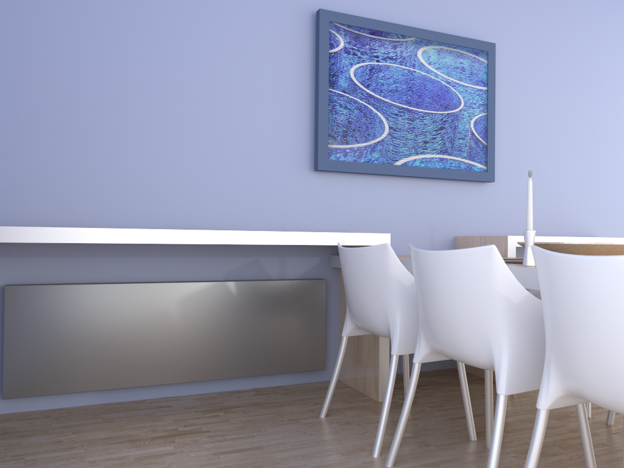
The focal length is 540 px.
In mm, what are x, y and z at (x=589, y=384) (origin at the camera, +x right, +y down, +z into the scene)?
(647, 352, 1260)

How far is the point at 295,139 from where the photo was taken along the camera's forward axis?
3.02m

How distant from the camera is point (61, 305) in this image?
2473 mm

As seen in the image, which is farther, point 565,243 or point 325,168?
point 325,168

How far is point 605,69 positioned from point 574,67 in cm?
32

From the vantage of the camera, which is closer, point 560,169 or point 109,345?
point 109,345

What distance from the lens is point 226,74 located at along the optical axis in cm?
287

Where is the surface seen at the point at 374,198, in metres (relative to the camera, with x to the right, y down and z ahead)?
(0.37, -0.21, 3.22)

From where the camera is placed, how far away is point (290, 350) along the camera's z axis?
115 inches

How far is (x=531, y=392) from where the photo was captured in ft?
9.52

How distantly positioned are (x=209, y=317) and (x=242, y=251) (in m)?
0.39

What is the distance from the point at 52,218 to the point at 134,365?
0.80m

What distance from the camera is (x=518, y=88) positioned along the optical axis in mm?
3677

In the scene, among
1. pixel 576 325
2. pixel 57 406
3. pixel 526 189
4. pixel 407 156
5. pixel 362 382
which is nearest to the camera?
pixel 576 325

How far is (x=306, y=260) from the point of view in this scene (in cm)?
305

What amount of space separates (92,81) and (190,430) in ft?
5.54

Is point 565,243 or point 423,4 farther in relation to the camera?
point 423,4

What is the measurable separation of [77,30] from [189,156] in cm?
78

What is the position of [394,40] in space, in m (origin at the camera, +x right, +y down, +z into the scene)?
(0.49, -1.15, 3.20)

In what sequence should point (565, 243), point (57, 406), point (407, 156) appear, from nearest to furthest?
point (565, 243) < point (57, 406) < point (407, 156)

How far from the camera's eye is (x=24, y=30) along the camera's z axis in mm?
2496

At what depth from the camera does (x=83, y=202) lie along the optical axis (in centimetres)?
259

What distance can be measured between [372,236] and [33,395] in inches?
67.8
